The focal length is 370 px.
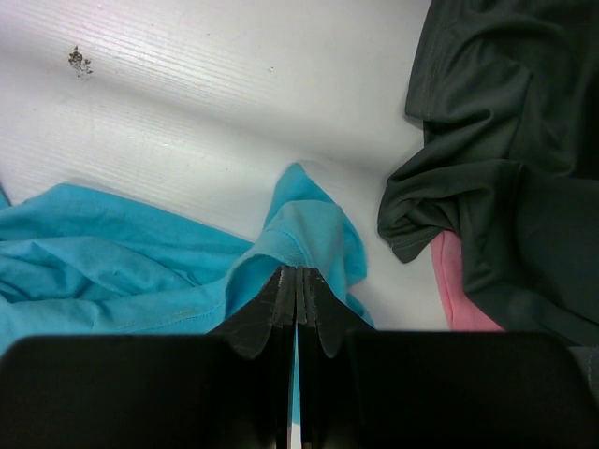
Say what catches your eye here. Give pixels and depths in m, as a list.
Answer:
- pink garment [457, 299]: 0.320 m
- dark grey-green garment [505, 140]: 0.281 m

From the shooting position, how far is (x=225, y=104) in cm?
28.5

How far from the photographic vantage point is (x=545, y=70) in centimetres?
30.9

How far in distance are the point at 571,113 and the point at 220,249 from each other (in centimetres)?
31.9

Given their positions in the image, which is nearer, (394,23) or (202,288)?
(202,288)

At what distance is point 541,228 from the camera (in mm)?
246

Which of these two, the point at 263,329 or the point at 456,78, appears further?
the point at 456,78

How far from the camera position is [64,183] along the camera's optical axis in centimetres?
26.7

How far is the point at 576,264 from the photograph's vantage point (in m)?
0.219

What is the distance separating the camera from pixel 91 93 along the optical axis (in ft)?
0.885

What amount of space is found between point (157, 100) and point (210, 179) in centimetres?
7.0

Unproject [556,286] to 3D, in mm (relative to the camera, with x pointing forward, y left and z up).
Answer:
(234, -167, -41)

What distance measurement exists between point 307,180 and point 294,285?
0.184 metres

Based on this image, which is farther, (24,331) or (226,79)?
(226,79)

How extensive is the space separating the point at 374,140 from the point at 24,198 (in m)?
0.272

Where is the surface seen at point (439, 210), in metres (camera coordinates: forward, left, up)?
(0.299, -0.116, 0.011)

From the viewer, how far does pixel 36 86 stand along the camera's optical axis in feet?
0.865

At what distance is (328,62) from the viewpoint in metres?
0.294
